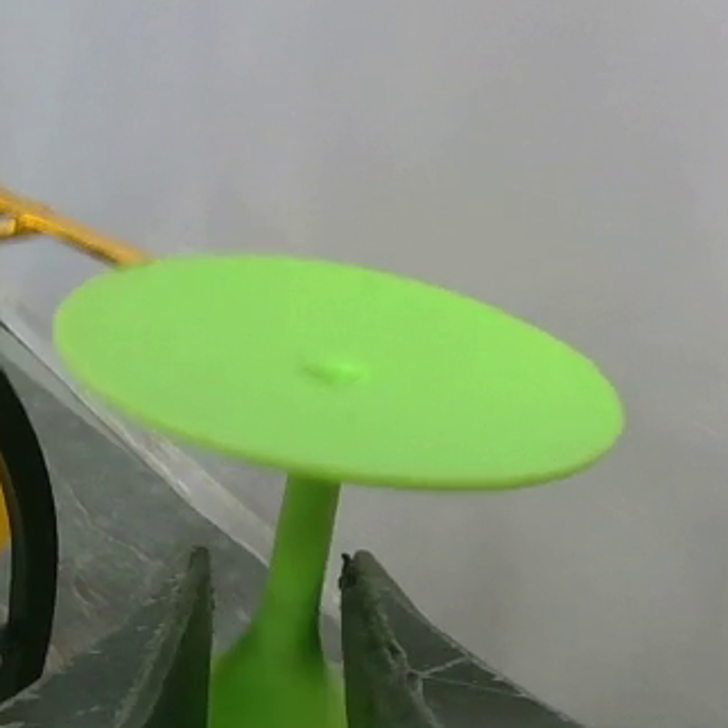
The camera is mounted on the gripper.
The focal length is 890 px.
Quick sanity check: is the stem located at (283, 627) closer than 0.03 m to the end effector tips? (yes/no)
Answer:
yes
